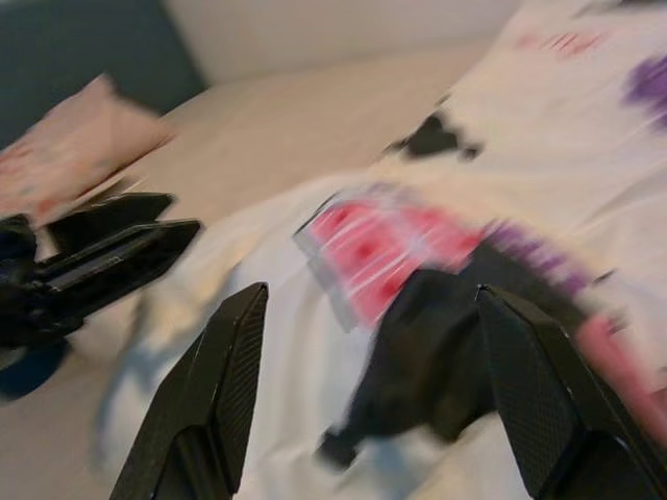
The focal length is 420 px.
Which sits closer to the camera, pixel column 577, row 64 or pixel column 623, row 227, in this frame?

Pixel column 623, row 227.

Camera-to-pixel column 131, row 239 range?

~23.1 centimeters.

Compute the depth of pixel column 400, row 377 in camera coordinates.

~15.7 centimeters.

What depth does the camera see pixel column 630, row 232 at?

~25.8 centimeters.

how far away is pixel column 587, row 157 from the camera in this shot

~34.0 centimeters.

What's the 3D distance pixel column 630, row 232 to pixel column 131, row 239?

~29.3 centimeters.

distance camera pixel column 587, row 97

~41.2 centimeters.

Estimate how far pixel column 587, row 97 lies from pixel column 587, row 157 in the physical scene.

~11.2 centimeters.

